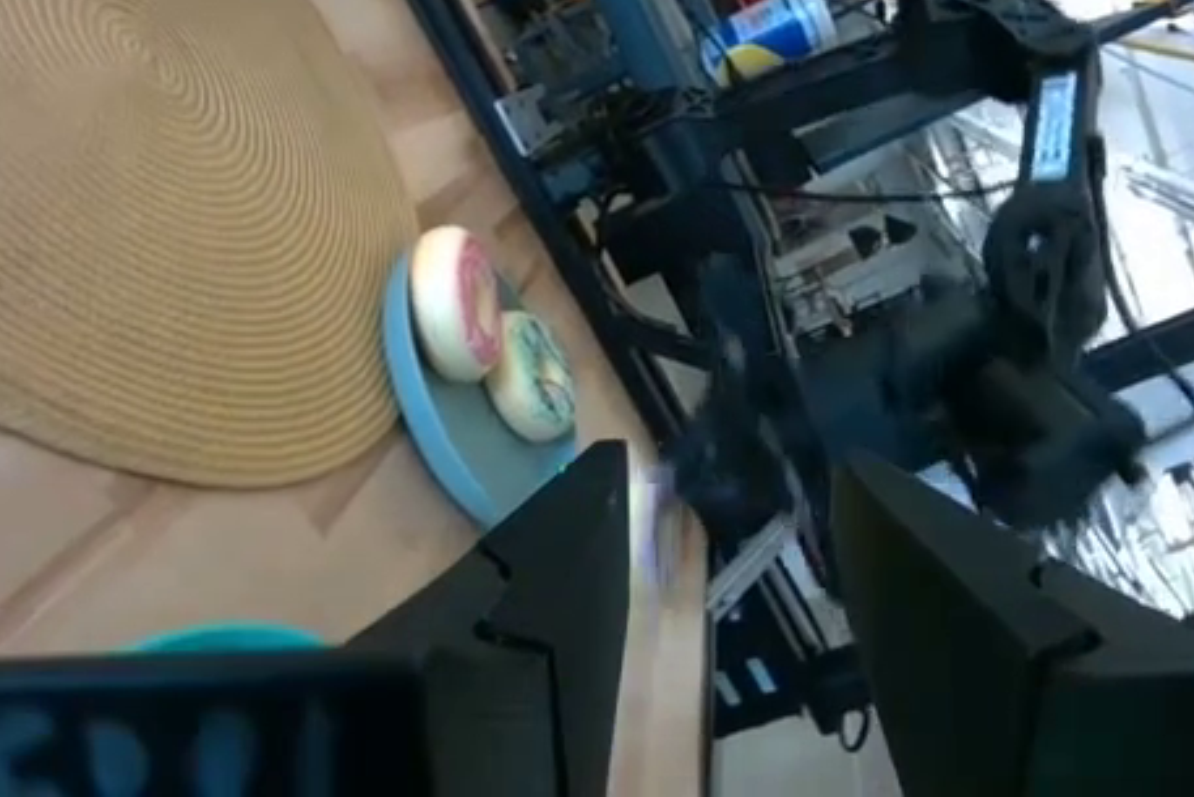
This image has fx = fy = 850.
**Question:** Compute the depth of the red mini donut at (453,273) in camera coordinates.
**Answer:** 39.5 cm

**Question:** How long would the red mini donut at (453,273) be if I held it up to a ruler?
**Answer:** 7.3 cm

